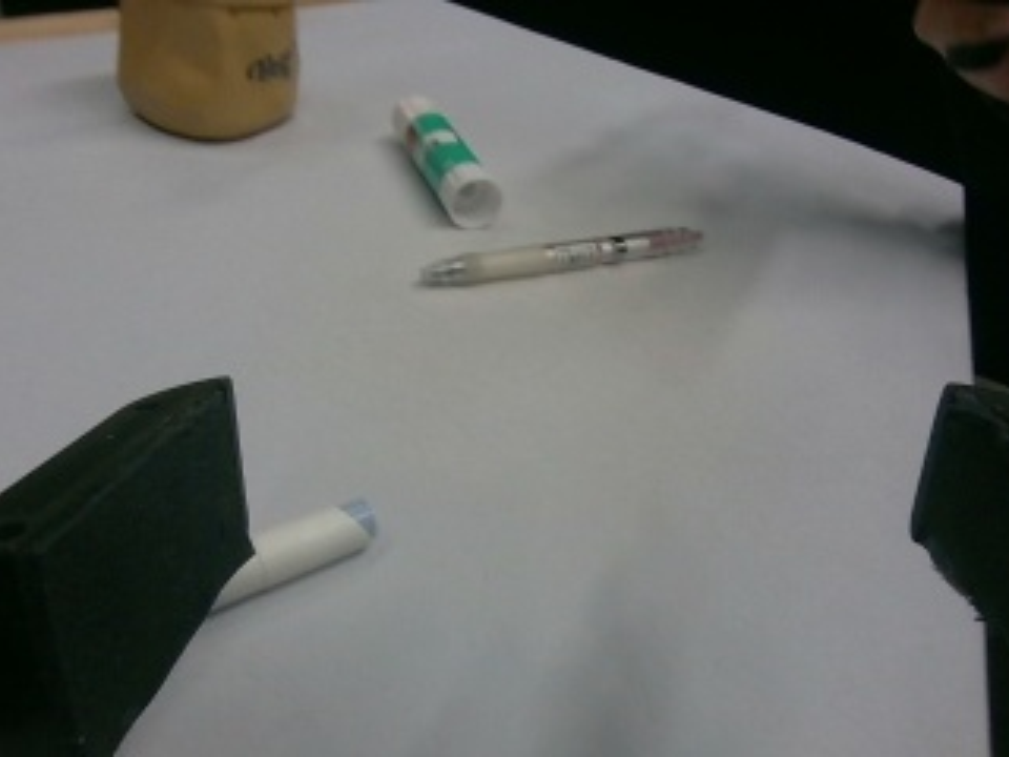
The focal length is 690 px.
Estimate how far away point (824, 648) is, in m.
0.173
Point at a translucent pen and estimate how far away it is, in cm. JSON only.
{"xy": [600, 250], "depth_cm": 30.2}
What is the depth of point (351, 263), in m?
0.267
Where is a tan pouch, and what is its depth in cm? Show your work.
Pixel: (209, 55)
Opposite edges: (118, 69), (297, 69)
Apparent span = 297 - 118 = 179 px
Physical span ≈ 7.9 cm
Distance from the camera = focal length × physical span / apparent span = 690 × 7.9 / 179 = 30.5 cm
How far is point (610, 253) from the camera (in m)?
0.305
